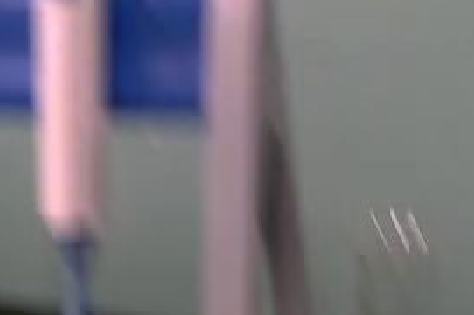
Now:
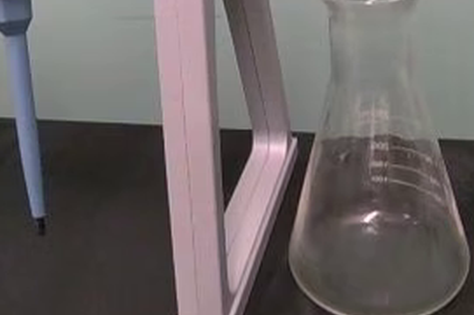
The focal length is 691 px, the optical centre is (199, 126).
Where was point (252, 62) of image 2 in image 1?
[284, 282]
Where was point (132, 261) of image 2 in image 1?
out of view
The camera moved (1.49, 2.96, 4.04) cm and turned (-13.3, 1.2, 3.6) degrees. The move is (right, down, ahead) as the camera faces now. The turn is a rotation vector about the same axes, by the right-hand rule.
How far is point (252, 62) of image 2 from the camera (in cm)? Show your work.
Same point in image 1: (284, 282)
Lens distortion: small
With the camera's turn undone = (284, 282) rotated by (13.3, -1.2, -3.6) degrees = (272, 114)
Parallax in y = 114 - 62 = 52 px
Pixels from centre = 114 - 126 = -12 px
Depth = (focal length · move down - pixels from centre · move ahead) / parallax = (691 · 2.96 - (-12) · 4.04) / 52 = (2045.36 - (-48.48)) / 52 = 2093.84 / 52 = 40.3 cm
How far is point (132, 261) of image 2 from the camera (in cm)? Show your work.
Same point in image 1: out of view, so can't triangulate
Estimated depth ≈ 37.1 cm
